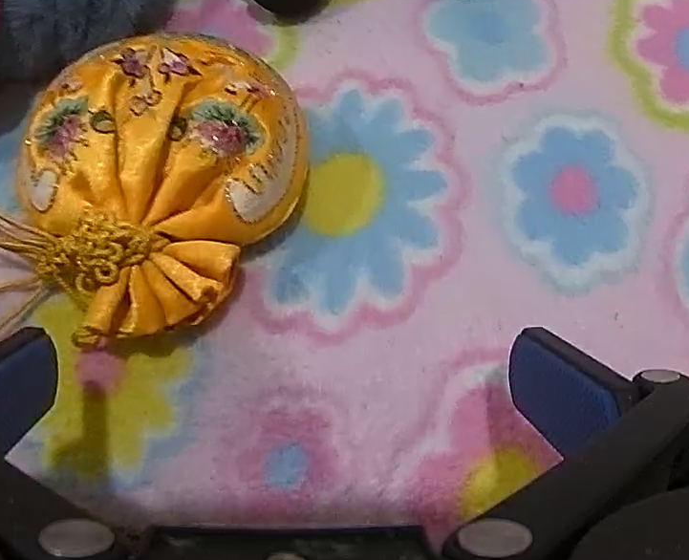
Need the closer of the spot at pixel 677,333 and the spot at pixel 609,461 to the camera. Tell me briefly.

The nearer one is the spot at pixel 609,461.

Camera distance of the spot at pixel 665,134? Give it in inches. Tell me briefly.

Looks like 8.2 in.

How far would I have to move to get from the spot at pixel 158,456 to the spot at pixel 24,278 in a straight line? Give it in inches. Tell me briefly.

Around 2.6 in.

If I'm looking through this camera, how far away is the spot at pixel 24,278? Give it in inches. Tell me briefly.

The spot at pixel 24,278 sits about 7.7 in away.

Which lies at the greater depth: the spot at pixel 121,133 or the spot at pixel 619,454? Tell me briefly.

Farther: the spot at pixel 121,133

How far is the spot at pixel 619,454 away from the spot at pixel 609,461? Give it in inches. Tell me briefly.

0.1 in or so.

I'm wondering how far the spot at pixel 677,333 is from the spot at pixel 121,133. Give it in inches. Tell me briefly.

roughly 6.2 in

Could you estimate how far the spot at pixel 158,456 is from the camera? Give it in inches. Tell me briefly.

The spot at pixel 158,456 sits about 7.2 in away.

